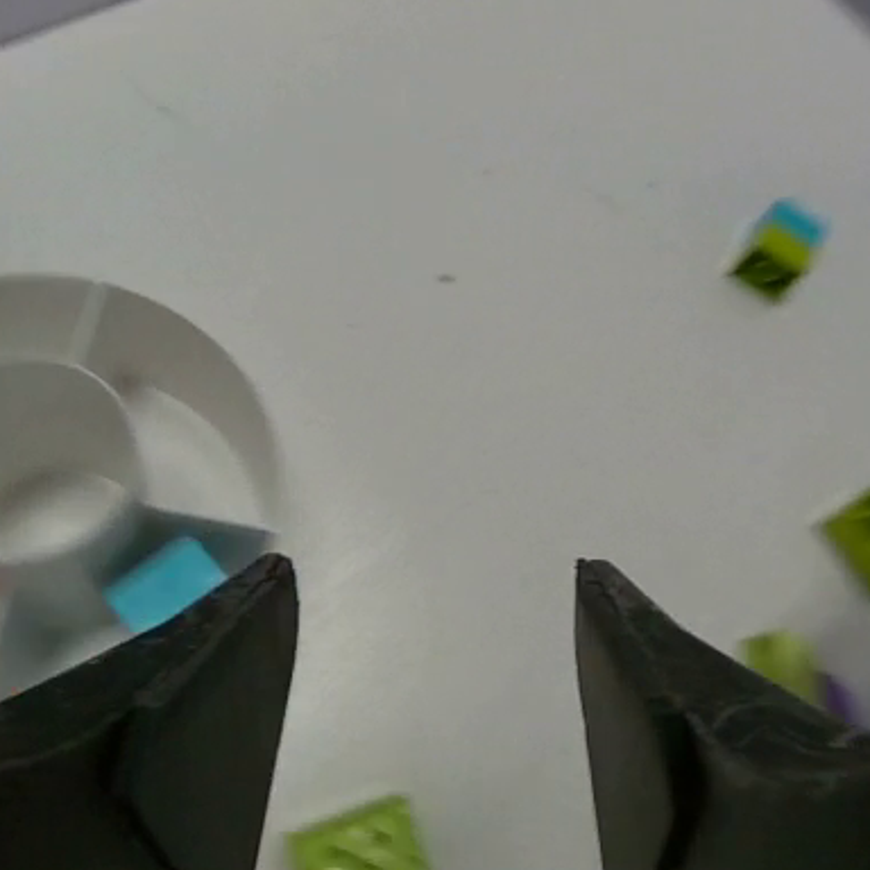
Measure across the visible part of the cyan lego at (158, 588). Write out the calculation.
True size ≈ 3.2 cm
Opposite edges: (118, 616), (210, 552)
Size in the image = √((210 - 118)² + (616 - 552)²) = 112 px
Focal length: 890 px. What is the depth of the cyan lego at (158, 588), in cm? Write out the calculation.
Distance = focal length · true size / size in the image = 890 · 3.2 / 112 = 25.4 cm
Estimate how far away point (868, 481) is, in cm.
46.7
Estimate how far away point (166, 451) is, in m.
0.37
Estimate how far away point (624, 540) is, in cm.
41.7
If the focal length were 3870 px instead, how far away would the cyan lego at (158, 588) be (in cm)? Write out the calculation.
Distance = focal length · true size / size in the image = 3870 · 3.2 / 112 = 110.6 cm
